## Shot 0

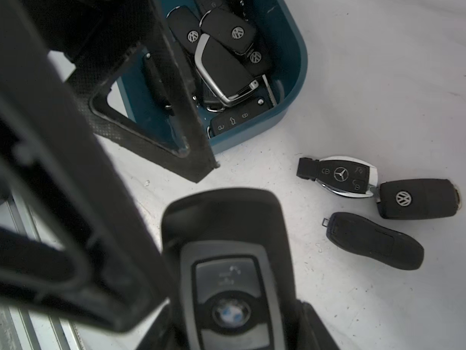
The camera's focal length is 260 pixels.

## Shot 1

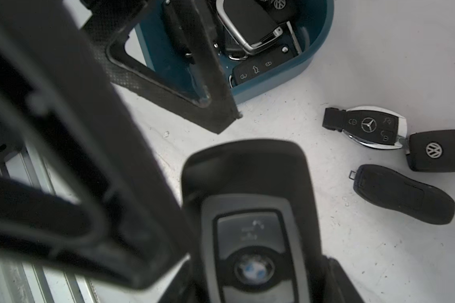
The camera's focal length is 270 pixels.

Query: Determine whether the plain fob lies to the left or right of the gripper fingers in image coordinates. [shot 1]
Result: Right
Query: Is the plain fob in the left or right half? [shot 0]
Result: Right
